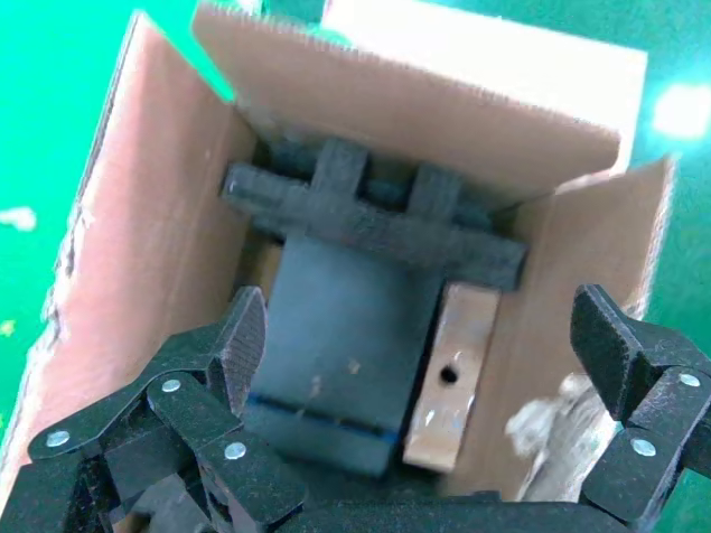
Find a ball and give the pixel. not visible
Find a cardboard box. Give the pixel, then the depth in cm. (450, 390), 44 centimetres
